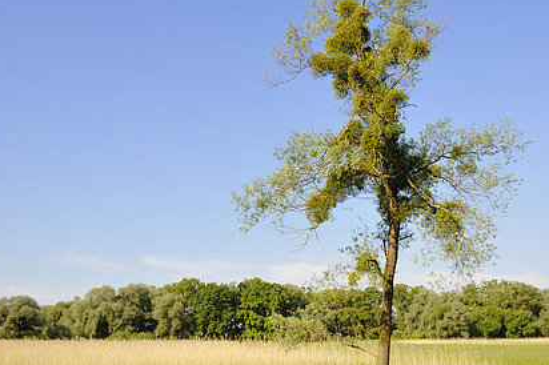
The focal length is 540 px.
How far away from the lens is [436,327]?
72537 mm

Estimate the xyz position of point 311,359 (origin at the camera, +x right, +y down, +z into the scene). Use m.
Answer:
(1.49, 7.09, 22.38)

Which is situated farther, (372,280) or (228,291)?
(228,291)

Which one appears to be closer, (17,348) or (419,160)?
(419,160)

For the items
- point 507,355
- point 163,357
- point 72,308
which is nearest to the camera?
point 163,357

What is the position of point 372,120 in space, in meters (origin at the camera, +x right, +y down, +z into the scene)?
(2.68, -1.70, 14.82)

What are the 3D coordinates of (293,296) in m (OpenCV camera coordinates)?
(2.61, 15.21, 73.98)

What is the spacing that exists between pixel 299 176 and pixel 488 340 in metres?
63.3

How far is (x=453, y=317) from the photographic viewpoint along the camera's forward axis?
233ft

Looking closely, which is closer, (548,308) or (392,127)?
(392,127)

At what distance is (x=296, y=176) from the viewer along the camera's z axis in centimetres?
1502

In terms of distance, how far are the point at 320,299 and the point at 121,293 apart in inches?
2021

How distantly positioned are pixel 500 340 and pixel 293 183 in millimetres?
62807

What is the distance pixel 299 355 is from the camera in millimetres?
24535

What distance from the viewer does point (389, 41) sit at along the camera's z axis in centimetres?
1514

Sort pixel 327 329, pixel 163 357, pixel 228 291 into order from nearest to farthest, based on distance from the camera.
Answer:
1. pixel 327 329
2. pixel 163 357
3. pixel 228 291

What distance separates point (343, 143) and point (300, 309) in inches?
178

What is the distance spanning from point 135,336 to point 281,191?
137 feet

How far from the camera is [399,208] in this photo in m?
15.3

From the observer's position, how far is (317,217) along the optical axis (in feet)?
50.4

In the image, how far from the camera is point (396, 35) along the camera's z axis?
49.6 feet

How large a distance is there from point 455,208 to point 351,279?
3447mm

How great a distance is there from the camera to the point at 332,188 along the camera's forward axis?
1539 cm
